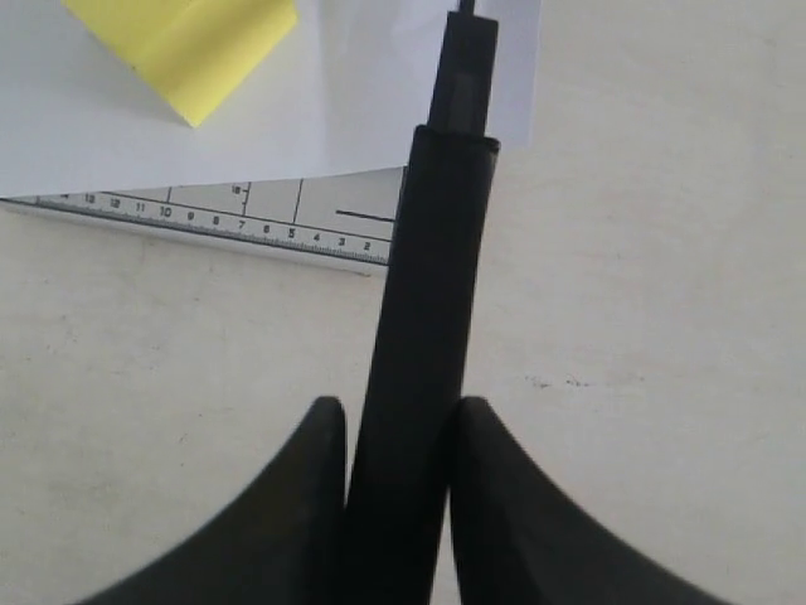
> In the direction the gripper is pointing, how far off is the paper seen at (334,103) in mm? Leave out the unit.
154
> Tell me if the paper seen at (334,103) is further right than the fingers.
Nope.
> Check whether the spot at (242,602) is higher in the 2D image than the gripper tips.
Nope.
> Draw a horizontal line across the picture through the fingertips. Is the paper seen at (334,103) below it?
Nope.
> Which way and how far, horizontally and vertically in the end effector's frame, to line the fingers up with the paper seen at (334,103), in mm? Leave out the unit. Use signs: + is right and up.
[-23, 52]
